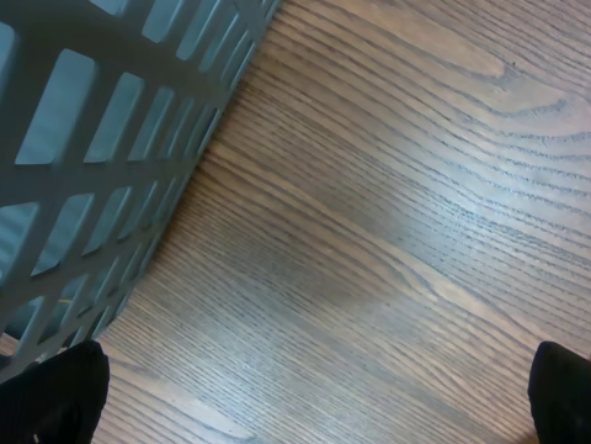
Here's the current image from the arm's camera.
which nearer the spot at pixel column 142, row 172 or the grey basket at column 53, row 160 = grey basket at column 53, row 160
